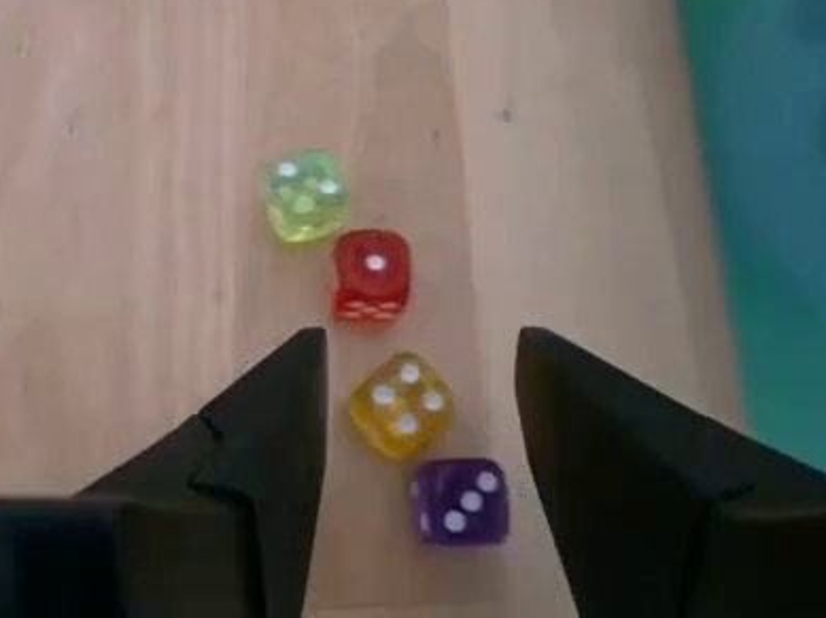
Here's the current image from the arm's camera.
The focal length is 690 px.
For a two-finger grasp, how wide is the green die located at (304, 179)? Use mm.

16 mm.

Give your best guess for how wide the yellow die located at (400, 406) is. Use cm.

1.6 cm.

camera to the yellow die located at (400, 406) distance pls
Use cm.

11.7 cm.

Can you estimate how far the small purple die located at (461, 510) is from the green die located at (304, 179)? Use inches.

2.5 in.

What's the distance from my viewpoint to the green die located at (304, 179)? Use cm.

13.0 cm.

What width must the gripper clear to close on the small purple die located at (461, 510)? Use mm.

15 mm.

